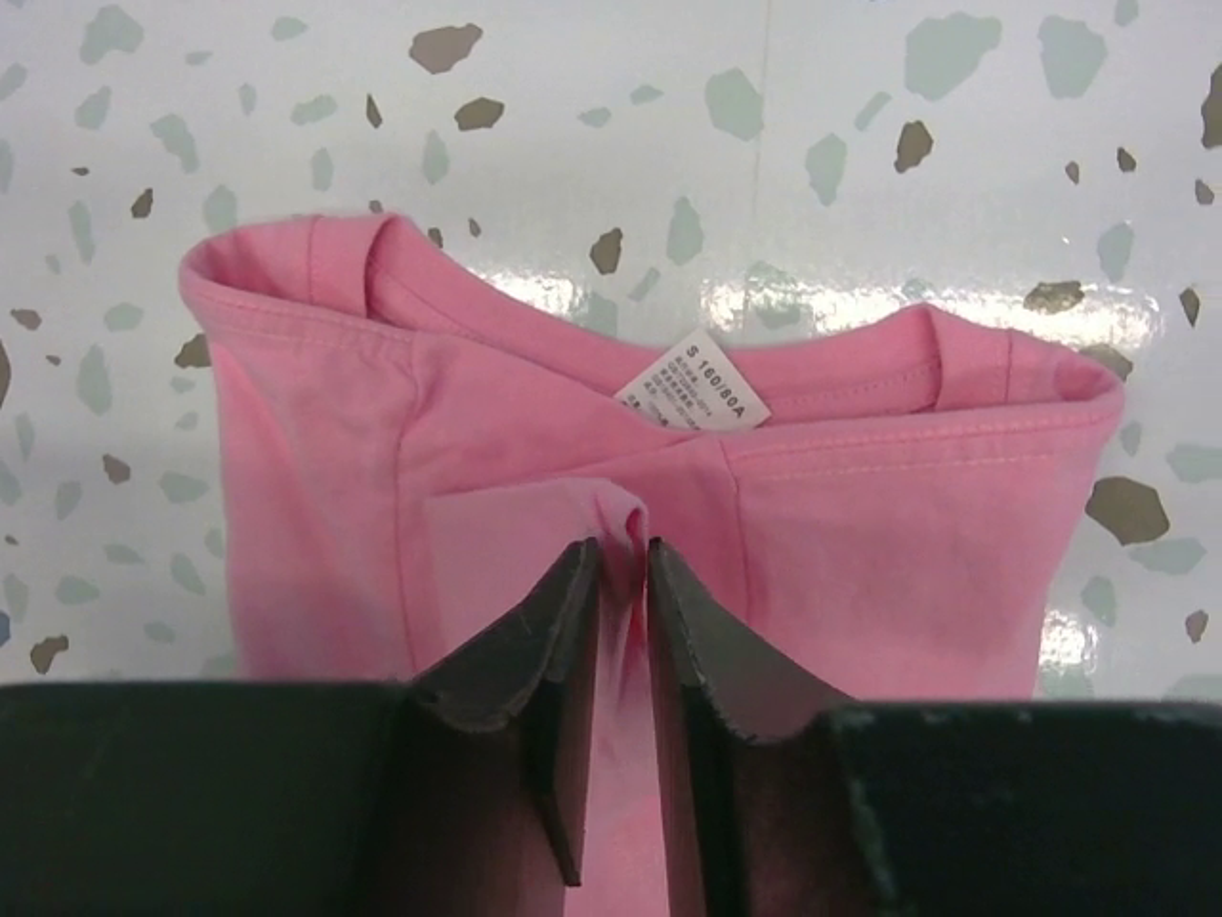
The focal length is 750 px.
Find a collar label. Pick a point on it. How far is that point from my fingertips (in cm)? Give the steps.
Where the fingertips would meet: at (619, 560), depth ≈ 14.9 cm
Collar label: at (695, 383), depth ≈ 20.0 cm
Forward = object depth - fingertip depth = 20.0 - 14.9 = 5.1 cm
Right of the fingertips ≈ 2.0 cm
Down from the fingertips ≈ -4.1 cm
Total distance = √(forward² + right² + down²) = √(5.1² + 2.0² + (-4.1)²) = 6.8 cm
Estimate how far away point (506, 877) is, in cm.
6.2
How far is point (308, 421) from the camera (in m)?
0.20
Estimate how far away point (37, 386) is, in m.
0.24
